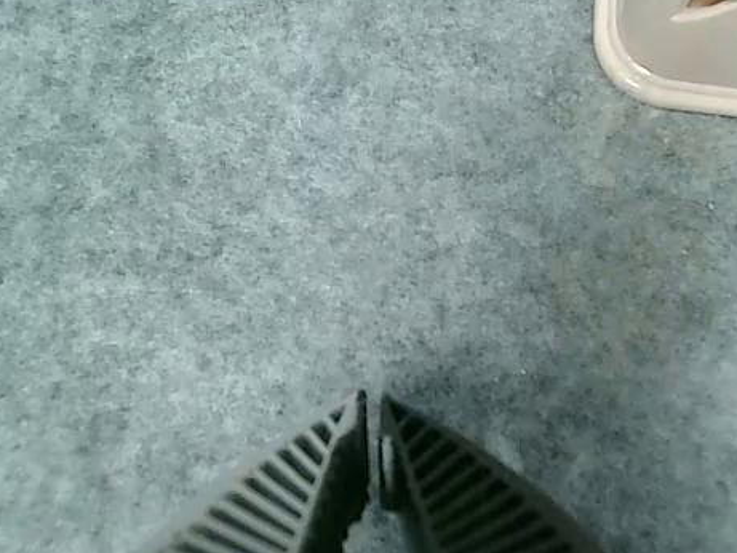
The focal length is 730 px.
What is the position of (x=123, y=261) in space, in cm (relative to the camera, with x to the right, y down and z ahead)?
(-5.2, -0.3, 15.8)

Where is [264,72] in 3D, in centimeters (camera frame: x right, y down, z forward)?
(-2.3, -4.6, 16.7)

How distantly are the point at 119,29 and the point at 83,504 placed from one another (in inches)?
4.03

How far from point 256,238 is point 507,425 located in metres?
0.07

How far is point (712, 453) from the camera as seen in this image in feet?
0.50

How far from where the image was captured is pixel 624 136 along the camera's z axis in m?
0.17

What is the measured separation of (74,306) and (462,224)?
0.276 ft

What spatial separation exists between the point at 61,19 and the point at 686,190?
14.5cm

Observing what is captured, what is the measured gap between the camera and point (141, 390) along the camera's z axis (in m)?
0.15

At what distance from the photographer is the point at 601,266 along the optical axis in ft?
0.53

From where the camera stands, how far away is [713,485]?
0.494 ft

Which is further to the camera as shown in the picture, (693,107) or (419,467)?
(693,107)

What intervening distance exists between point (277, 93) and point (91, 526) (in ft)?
0.33

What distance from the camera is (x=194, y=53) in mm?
167

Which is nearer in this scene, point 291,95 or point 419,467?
point 419,467

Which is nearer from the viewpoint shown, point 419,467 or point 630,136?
point 419,467

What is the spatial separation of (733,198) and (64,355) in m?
0.15

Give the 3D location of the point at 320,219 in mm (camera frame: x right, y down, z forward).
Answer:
(-11, -13, 161)

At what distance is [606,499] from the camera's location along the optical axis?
0.492ft

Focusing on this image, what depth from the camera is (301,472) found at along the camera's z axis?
0.12 metres

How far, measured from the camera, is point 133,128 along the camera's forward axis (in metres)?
0.16
